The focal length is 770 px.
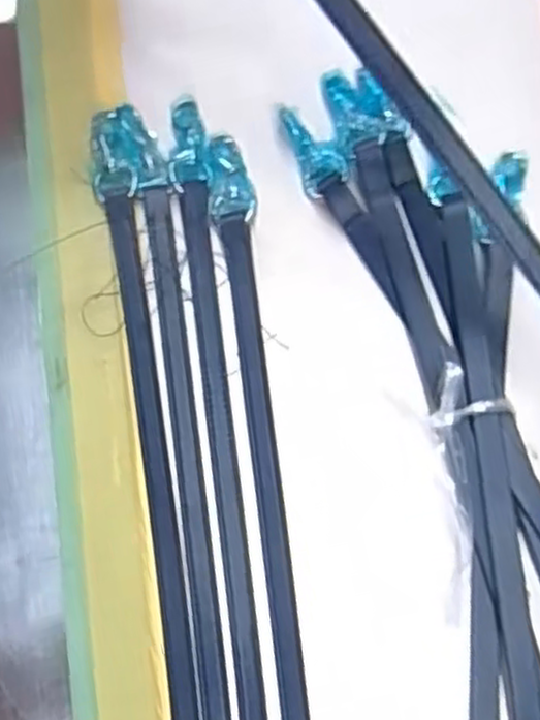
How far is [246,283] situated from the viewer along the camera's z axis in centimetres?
37.6

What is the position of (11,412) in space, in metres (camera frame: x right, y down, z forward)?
(-0.121, 0.026, 0.353)

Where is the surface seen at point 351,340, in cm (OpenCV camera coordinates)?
(3.8, -0.7, 37.2)

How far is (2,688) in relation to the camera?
1.026ft

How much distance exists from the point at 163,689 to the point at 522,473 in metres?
0.187

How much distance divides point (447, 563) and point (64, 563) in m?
0.168

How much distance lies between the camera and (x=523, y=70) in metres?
0.428

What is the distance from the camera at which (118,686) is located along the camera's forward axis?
12.36 inches

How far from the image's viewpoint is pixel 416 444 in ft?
1.143

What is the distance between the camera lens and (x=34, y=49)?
0.394m

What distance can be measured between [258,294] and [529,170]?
149 mm

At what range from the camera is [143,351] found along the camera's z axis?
0.365m

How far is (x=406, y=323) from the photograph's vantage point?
0.377 metres

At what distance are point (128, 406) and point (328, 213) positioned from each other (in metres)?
0.137

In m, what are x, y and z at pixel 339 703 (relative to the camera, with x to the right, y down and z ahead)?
(0.030, 0.149, 0.315)

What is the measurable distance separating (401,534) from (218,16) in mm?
286

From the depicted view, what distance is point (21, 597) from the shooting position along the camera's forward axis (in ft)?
1.071

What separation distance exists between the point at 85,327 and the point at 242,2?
0.193 metres
